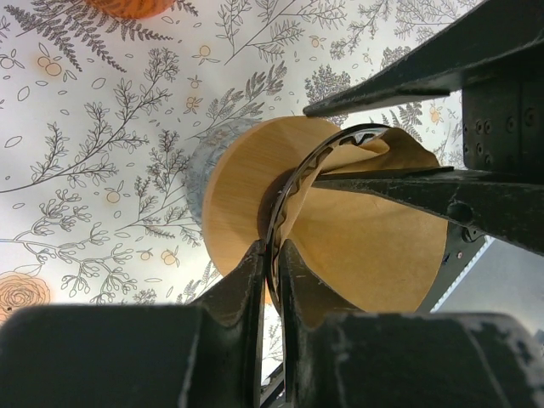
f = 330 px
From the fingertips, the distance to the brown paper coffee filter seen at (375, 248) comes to 8.4 centimetres.
